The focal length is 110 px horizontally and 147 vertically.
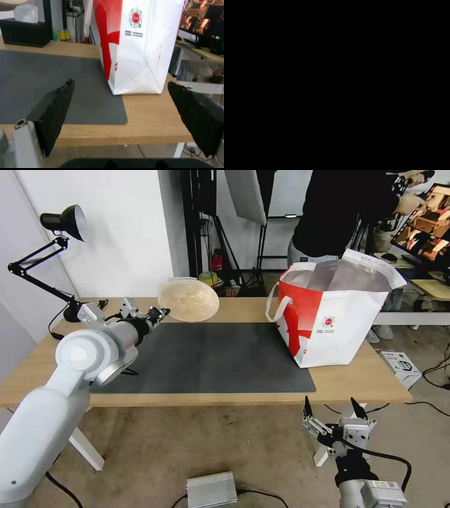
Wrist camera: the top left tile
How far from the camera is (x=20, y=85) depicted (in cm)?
38.4

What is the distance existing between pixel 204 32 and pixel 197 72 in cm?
70.9

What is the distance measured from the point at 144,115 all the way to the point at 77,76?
0.299m

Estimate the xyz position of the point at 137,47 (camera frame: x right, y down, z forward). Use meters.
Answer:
(0.080, -0.089, 0.370)

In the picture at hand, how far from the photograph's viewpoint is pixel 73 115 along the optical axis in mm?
328

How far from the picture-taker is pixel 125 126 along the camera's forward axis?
13.01 inches

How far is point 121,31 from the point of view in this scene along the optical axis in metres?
0.349

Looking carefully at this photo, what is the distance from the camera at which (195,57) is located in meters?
1.181

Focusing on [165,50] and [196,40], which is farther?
[196,40]

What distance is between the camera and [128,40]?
36.0 cm

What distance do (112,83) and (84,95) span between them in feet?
0.345

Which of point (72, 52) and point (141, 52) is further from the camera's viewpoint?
point (72, 52)

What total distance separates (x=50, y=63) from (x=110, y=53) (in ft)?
1.073

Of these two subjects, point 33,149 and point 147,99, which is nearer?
point 33,149

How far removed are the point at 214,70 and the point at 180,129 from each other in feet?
5.987

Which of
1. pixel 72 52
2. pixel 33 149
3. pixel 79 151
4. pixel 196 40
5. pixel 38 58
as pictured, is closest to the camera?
pixel 33 149

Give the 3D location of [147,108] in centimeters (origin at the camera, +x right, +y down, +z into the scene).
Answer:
(12.1, 6.5, 39.5)

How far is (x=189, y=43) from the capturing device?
145.0 cm

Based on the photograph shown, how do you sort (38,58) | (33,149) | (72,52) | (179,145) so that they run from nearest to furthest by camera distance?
(33,149)
(179,145)
(38,58)
(72,52)

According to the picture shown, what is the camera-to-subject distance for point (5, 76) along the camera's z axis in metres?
0.410

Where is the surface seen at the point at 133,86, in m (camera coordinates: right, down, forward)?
(0.075, 0.008, 0.408)

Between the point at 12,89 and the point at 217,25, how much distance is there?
1575 millimetres

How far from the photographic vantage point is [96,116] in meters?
0.336
